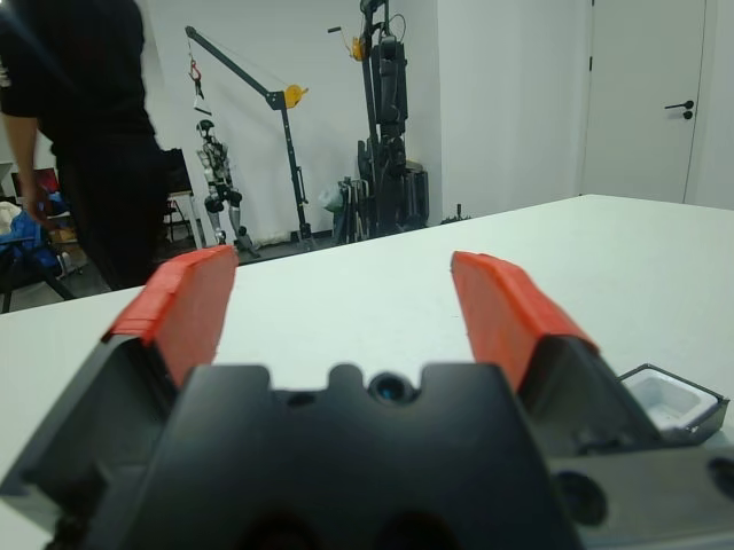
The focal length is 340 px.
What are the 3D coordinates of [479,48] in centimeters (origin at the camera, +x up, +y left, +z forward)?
(163.2, -91.7, 233.3)

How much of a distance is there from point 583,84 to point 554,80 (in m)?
0.248

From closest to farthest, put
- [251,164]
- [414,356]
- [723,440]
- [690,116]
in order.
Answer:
[723,440] < [414,356] < [690,116] < [251,164]

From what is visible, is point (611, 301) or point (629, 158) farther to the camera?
point (629, 158)

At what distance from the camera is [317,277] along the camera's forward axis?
516mm

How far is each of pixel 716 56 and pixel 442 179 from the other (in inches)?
63.94

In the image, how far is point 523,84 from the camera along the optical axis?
2463 millimetres

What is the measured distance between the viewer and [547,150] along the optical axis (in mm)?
2673

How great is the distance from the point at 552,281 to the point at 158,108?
10.833 ft

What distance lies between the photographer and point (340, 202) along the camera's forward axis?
2.508m

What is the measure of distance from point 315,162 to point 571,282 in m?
2.835

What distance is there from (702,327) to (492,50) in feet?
8.912

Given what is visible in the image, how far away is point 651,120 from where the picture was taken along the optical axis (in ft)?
7.079

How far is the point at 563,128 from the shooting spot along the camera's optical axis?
103.47 inches

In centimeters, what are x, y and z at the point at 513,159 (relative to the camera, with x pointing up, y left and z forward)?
(98.9, -129.2, 265.0)

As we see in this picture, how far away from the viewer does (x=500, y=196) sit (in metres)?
2.736

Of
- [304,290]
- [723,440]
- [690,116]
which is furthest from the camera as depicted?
[690,116]

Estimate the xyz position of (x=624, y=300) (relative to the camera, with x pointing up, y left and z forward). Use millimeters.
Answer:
(-13, -305, 375)

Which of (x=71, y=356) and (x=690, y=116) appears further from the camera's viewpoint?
(x=690, y=116)

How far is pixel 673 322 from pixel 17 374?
66.1cm

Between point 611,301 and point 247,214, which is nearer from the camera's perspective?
point 611,301

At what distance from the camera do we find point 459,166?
8.497ft

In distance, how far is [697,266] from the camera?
446 millimetres
